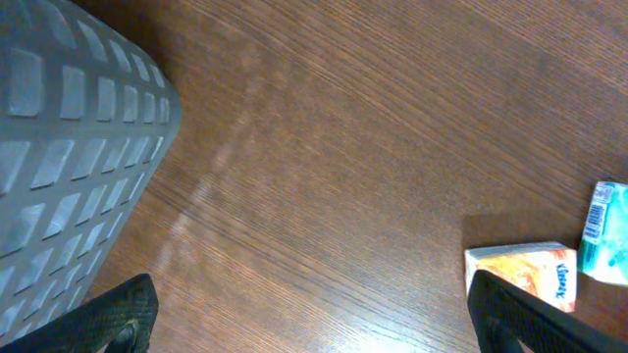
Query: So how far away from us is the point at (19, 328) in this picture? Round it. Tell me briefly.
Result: Roughly 20 cm from the viewpoint.
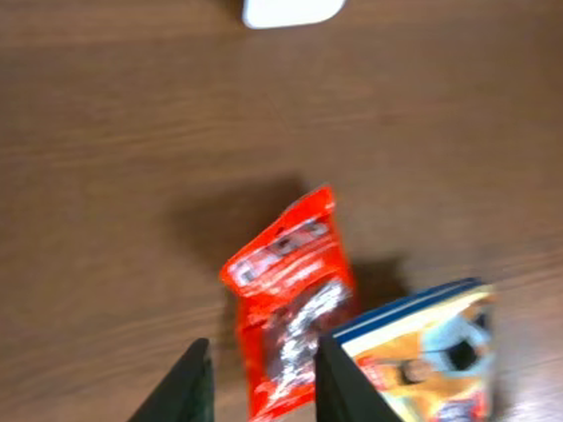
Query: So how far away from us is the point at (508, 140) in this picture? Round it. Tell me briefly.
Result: Roughly 44 cm from the viewpoint.
